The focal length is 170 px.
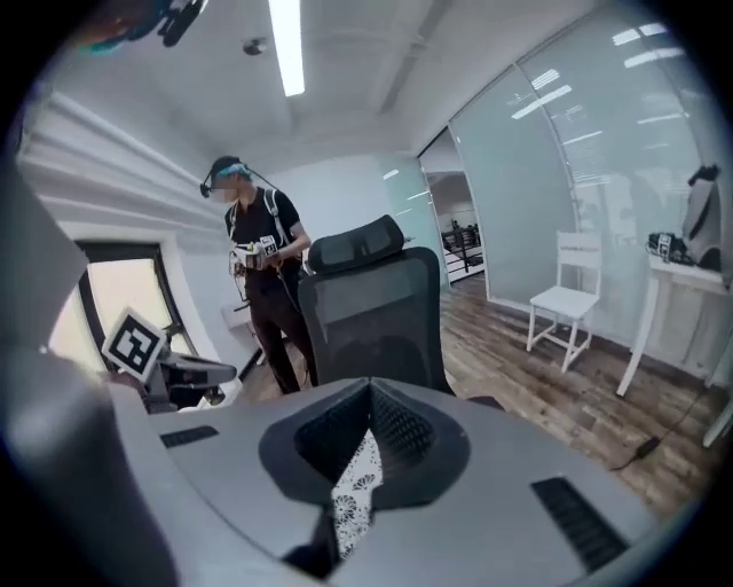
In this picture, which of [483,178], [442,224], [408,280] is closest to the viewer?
[408,280]

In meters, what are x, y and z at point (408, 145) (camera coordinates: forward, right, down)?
(2.310, 0.635, -2.478)

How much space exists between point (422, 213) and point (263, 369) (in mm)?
3146

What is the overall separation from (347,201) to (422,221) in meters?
1.19

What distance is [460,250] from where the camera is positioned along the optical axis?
3.19 meters

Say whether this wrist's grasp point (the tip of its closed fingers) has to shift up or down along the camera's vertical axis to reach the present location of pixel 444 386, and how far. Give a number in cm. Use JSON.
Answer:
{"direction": "down", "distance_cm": 23.3}

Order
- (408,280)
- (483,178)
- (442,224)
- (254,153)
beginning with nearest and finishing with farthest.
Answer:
(408,280)
(483,178)
(254,153)
(442,224)

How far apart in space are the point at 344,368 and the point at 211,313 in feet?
6.14

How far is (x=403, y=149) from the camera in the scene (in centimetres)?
230.5

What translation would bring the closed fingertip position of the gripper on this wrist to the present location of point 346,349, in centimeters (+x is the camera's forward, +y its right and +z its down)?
(46.7, -7.3, 13.3)

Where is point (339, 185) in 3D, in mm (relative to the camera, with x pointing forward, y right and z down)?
(2190, -427, -1545)

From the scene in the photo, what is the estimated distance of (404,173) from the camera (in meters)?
2.37

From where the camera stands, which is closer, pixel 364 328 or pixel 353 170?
pixel 364 328

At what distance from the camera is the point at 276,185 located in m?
1.99

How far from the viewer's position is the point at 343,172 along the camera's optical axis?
2170 millimetres

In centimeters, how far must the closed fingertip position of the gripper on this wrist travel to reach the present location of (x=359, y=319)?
47.1

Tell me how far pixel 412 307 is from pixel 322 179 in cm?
243.3

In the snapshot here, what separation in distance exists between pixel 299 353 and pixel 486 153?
3.16 metres

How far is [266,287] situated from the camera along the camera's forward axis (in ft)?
2.71

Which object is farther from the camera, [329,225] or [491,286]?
[329,225]

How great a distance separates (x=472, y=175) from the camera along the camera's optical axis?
161.0 centimetres

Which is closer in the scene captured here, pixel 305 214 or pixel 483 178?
pixel 483 178

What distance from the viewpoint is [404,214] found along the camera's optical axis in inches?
97.09

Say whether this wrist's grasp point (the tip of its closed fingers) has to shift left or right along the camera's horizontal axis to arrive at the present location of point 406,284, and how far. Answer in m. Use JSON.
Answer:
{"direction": "right", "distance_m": 0.123}

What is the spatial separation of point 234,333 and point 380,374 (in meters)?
2.14

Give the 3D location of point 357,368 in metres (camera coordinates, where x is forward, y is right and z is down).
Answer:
(0.556, -0.040, 0.249)

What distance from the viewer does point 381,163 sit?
2.27 metres
